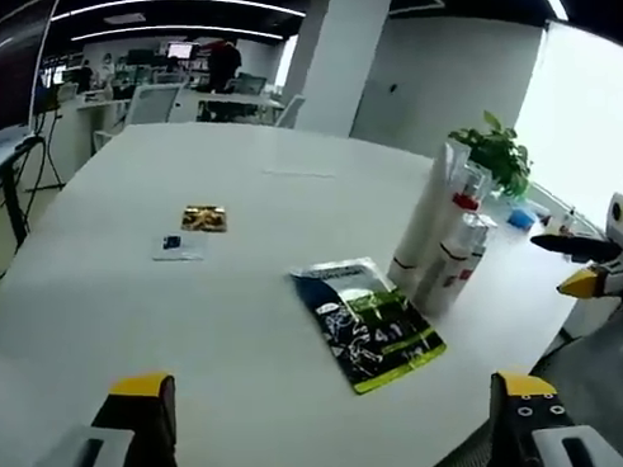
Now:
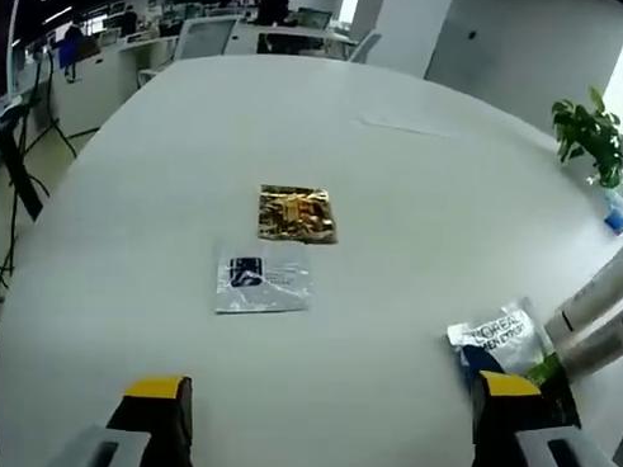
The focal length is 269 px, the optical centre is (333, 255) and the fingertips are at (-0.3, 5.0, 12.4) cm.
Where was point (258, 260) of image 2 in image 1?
[179, 238]
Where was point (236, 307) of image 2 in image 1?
[164, 257]
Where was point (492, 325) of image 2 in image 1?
[331, 269]
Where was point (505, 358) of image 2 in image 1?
[339, 284]
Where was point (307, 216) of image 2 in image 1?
[211, 219]
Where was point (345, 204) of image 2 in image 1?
[238, 217]
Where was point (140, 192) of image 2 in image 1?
[110, 209]
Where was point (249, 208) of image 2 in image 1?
[177, 216]
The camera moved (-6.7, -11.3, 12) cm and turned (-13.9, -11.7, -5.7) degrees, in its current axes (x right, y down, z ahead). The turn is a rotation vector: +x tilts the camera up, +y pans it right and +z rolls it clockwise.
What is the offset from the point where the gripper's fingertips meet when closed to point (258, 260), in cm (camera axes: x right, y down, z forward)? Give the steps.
Match in image 1: (179, 238)
Lens distortion: large, but it mostly cancels out here
With the camera's turn undone = (179, 238) rotated by (13.9, 11.7, 5.7) degrees = (245, 162)
Disparity in y = 162 - 260 = -98 px
Pixels from centre = 162 - 255 = -93 px
Depth = (focal length * move down - pixels from centre * move ahead) / disparity = (269 * (-11.3) - (-93) * 12) / (-98) = (-3039.7 - (-1116)) / (-98) = -1923.7 / (-98) = 19.6 cm
Right of the camera = (x - centre x) * depth / focal length = (258 - 333) * 19.6 / 269 = -5.5 cm
Down from the camera = (y - centre y) * depth / focal length = (260 - 255) * 19.6 / 269 = 0.4 cm
Offset = (right, down, depth) - fingertips = (-5.5, 0.4, 19.6) - (-0.3, 5.0, 12.4) = (-5.2, -4.6, 7.2) cm
Between the fingers? no
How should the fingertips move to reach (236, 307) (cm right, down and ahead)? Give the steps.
Match in image 1: (164, 257)
Lens distortion: large, but it mostly cancels out here
With the camera's turn undone = (164, 257) rotated by (13.9, 11.7, 5.7) degrees = (232, 180)
Disparity in y = 180 - 307 = -127 px
Pixels from centre = 180 - 255 = -75 px
Depth = (focal length * move down - pixels from centre * move ahead) / disparity = (269 * (-11.3) - (-75) * 12) / (-127) = (-3039.7 - (-900)) / (-127) = -2139.7 / (-127) = 16.8 cm
Right of the camera ≈ -6.5 cm
Down from the camera ≈ 3.5 cm
Offset = (right, down, depth) - fingertips = (-6.5, 3.5, 16.8) - (-0.3, 5.0, 12.4) = (-6.2, -1.5, 4.4) cm
Between the fingers? no
